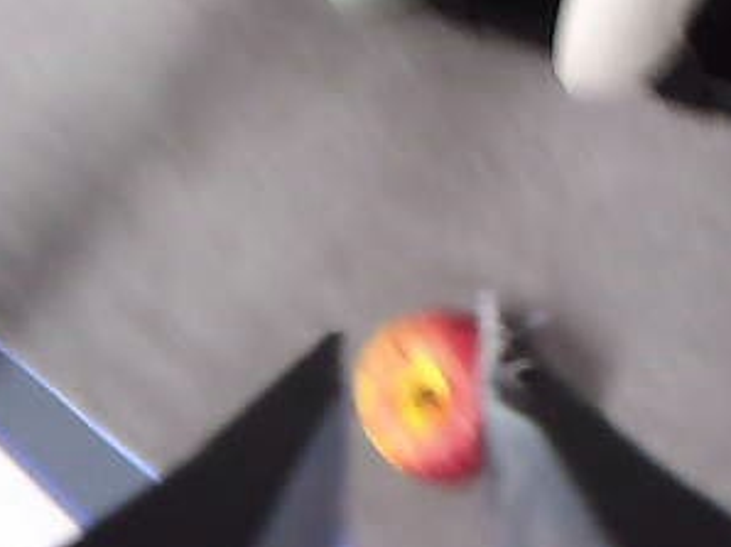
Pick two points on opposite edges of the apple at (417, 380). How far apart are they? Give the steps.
True size ≈ 6.4 cm
Endpoints: (414, 316), (422, 480)
Apparent size = sqrt((422 - 414)^2 + (480 - 316)^2) = 164 px
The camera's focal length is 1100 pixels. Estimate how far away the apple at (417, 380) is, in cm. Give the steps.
Distance = focal length * true size / apparent size = 1100 * 6.4 / 164 = 42.9 cm
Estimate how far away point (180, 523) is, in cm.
8.5
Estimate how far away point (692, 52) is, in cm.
49.1
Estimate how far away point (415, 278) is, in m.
0.53
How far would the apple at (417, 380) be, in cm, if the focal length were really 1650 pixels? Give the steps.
Distance = focal length * true size / apparent size = 1650 * 6.4 / 164 = 64.4 cm
